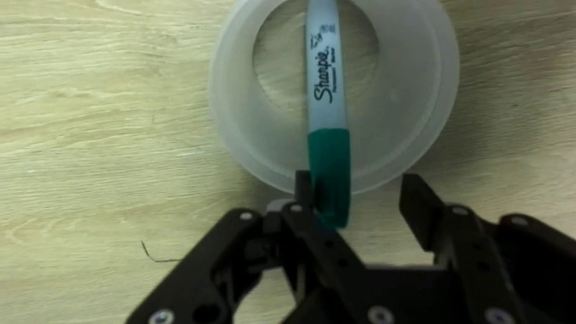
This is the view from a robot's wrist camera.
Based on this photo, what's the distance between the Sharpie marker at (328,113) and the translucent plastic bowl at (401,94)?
4.8 centimetres
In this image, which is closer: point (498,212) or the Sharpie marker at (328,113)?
the Sharpie marker at (328,113)
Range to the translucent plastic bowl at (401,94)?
19.0 centimetres
